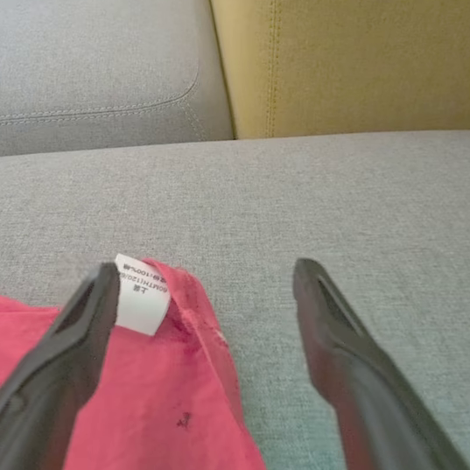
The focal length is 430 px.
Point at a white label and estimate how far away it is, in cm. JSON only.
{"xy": [140, 294], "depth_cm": 16.6}
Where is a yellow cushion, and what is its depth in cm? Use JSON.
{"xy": [410, 3], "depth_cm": 33.1}
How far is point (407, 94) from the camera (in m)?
0.385
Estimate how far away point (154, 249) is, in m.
0.223
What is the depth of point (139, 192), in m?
0.267
